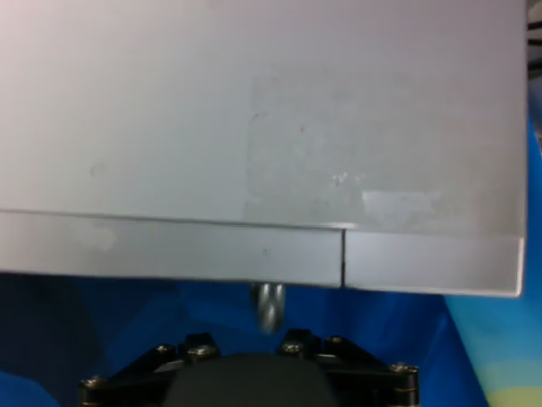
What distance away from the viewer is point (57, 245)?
0.676ft

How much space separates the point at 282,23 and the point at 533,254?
13.87 inches

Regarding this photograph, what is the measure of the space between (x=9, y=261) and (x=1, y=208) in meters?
0.022

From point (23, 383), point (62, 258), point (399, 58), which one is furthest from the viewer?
point (23, 383)

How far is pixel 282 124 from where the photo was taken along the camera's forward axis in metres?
0.219

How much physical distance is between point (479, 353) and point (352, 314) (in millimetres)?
114

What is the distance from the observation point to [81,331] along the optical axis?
0.456m

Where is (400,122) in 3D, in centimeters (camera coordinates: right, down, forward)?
(5.6, -3.5, 22.3)

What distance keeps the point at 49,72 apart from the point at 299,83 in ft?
0.347

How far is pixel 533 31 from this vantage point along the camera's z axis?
1.539 ft

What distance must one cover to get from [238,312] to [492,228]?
0.957 feet

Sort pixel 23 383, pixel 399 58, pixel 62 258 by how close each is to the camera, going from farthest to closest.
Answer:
pixel 23 383
pixel 399 58
pixel 62 258

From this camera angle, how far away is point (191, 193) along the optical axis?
8.36 inches

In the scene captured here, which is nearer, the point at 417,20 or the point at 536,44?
the point at 417,20

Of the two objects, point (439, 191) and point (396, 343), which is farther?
point (396, 343)

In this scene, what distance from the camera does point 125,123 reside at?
8.39 inches

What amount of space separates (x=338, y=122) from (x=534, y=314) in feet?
1.120

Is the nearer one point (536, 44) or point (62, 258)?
point (62, 258)

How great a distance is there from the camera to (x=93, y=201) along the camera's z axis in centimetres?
20.9

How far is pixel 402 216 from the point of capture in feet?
0.719

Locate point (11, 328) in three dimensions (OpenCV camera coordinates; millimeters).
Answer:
(-233, 112, 452)

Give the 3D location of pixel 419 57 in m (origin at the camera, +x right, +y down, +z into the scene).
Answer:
(0.065, -0.064, 0.228)

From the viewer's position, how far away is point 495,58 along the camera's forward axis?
0.757ft
